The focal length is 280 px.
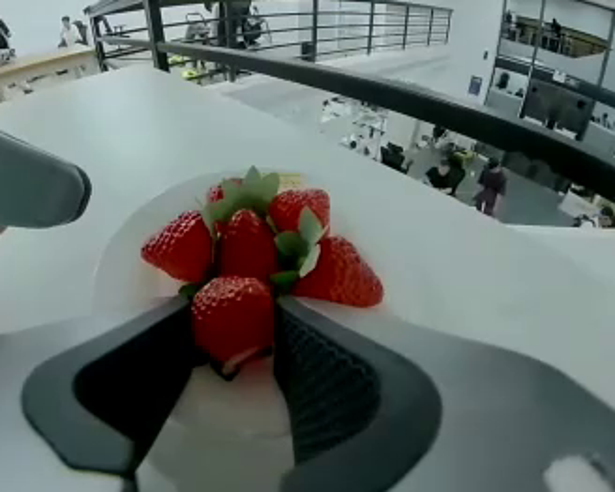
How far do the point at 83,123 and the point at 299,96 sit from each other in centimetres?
314.5

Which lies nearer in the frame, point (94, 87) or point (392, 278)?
point (392, 278)

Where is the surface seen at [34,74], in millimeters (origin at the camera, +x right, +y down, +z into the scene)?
(-1331, -775, 792)

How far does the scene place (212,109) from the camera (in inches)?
12.23

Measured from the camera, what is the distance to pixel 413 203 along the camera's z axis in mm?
201

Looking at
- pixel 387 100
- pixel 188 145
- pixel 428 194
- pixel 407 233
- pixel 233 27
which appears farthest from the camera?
pixel 233 27

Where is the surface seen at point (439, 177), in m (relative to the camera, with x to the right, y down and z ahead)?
(2.366, -1.093, 4.883)

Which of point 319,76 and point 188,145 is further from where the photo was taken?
point 319,76

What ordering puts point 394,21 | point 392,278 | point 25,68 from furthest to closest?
point 394,21
point 25,68
point 392,278

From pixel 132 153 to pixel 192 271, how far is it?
0.612ft

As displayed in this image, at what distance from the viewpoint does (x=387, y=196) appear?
0.205 meters

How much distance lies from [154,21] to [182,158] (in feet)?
2.782

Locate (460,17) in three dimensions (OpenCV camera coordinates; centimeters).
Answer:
(411.5, -509.9, 529.5)

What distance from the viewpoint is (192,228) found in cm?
12.7

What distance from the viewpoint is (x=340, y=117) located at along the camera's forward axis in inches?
180.51

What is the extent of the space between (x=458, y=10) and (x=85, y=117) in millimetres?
8300

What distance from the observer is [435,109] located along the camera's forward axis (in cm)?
28.9

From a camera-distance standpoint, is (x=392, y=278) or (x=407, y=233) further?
(x=407, y=233)

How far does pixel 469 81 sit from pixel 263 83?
6388 millimetres

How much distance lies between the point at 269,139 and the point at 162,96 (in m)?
0.234

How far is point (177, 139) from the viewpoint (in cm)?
25.4

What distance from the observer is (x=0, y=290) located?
11.6cm

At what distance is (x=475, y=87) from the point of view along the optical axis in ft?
20.380
